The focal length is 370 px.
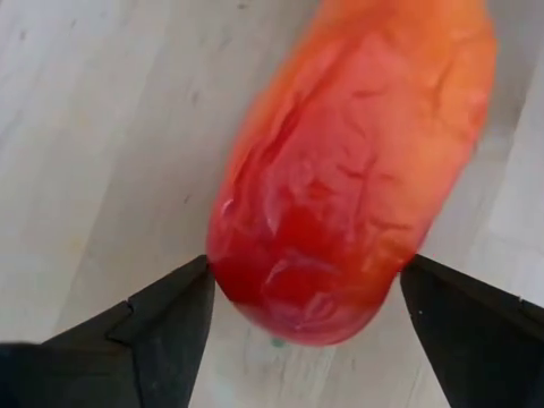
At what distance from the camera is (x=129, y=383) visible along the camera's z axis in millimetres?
57

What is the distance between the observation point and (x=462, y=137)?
0.285 feet

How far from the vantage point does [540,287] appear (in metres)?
0.16

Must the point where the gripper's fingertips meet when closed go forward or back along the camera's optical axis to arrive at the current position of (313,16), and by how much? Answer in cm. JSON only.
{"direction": "forward", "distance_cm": 2.3}

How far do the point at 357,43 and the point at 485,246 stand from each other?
11.1 centimetres

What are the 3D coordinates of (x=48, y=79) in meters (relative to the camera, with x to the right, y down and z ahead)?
(-0.070, -0.038, 0.113)

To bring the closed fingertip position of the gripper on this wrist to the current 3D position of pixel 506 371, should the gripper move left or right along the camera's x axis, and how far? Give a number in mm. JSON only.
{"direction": "right", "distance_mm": 32}

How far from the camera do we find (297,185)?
0.08 meters

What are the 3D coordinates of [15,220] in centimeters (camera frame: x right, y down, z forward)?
(-7.9, 0.5, 11.1)

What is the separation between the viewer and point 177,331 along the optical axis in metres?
0.08

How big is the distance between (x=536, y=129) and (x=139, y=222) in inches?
6.52

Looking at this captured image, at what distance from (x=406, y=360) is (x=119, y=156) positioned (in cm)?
13.0

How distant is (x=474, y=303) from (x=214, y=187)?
8.3 cm

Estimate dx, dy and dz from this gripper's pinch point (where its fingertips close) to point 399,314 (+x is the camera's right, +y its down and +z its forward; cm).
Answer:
(3.9, 2.4, 3.3)

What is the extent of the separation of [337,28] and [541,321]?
0.239ft

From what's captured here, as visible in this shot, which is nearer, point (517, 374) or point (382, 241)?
point (517, 374)

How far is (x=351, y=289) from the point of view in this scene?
8.5 cm

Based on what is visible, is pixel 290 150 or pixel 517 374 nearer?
pixel 517 374

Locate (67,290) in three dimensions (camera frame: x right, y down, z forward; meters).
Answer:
(-0.064, 0.027, 0.114)

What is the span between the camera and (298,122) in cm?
8.3

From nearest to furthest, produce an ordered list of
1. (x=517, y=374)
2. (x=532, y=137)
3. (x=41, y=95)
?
(x=517, y=374) < (x=41, y=95) < (x=532, y=137)

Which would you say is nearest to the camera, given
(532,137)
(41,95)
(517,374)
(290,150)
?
(517,374)

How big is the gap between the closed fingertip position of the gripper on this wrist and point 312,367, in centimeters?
4.8

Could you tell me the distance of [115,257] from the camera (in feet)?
0.39

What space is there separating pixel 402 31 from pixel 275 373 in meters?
0.11

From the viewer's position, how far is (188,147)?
123 mm

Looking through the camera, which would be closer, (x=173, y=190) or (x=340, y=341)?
(x=340, y=341)
